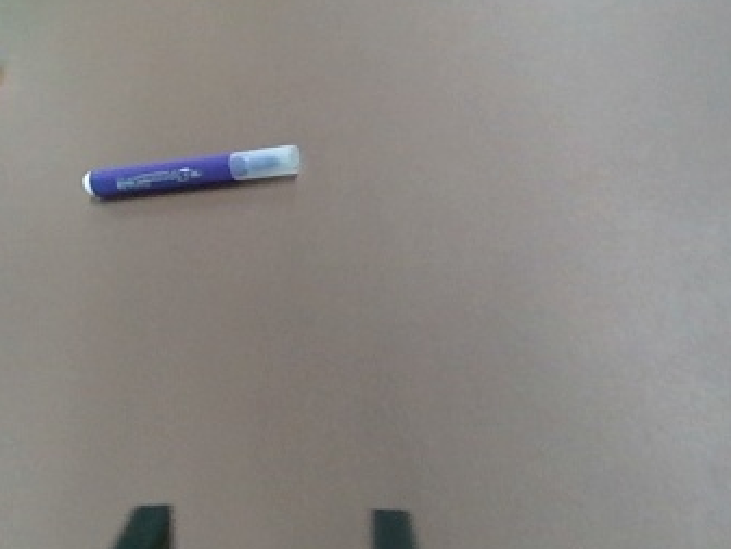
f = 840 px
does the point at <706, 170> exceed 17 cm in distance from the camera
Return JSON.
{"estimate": true}

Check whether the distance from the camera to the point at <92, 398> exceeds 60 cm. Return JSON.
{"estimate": false}

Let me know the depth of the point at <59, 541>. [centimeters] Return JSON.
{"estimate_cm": 36.5}

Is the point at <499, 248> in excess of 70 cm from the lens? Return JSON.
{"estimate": false}

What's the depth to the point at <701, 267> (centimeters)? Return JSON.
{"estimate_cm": 34.0}

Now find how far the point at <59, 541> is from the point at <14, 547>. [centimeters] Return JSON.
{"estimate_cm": 2.5}

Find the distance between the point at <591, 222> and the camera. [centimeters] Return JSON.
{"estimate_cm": 36.8}

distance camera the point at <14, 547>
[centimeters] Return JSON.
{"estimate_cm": 37.2}

